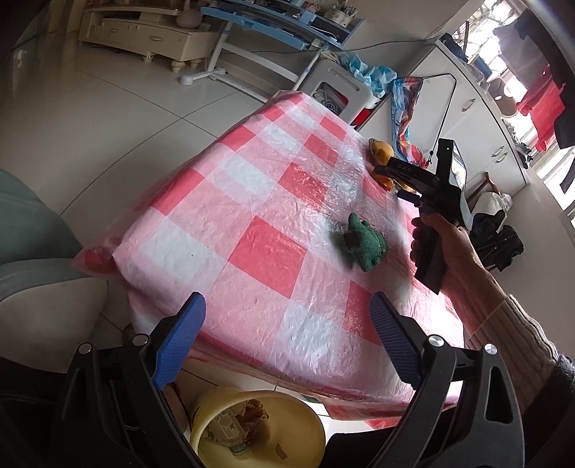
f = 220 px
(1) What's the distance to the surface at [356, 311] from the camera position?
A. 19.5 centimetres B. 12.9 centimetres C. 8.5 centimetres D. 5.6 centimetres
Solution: A. 19.5 centimetres
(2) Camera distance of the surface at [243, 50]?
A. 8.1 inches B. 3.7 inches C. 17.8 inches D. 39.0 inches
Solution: D. 39.0 inches
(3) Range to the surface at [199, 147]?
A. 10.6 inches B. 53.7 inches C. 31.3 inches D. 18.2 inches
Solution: C. 31.3 inches
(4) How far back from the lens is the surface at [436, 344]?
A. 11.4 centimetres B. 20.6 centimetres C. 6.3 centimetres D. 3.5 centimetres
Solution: C. 6.3 centimetres
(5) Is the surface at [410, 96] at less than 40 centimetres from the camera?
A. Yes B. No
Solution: B. No
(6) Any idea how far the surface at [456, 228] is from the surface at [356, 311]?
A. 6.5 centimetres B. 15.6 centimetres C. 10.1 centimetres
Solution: B. 15.6 centimetres
